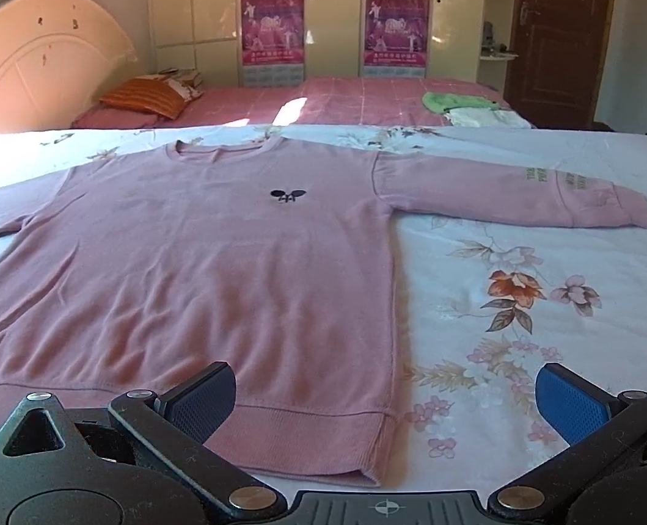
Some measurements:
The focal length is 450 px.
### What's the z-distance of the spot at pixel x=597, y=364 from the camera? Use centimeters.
28.8 cm

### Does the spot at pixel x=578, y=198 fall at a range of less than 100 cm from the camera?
Yes

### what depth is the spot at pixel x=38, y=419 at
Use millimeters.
79 mm

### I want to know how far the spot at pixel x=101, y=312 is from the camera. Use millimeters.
362 mm

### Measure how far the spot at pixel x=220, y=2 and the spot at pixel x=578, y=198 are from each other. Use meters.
2.552 m

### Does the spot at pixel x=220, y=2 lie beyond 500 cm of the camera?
No

